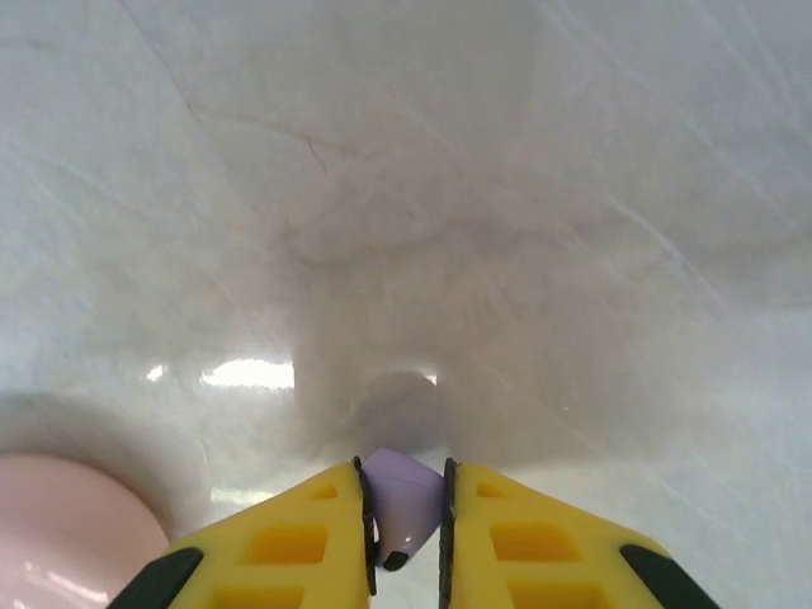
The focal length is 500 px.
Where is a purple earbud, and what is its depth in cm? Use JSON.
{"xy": [401, 492], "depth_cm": 8.5}
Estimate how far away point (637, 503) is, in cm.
10.1
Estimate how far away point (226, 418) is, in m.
0.095
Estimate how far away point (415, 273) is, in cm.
8.1
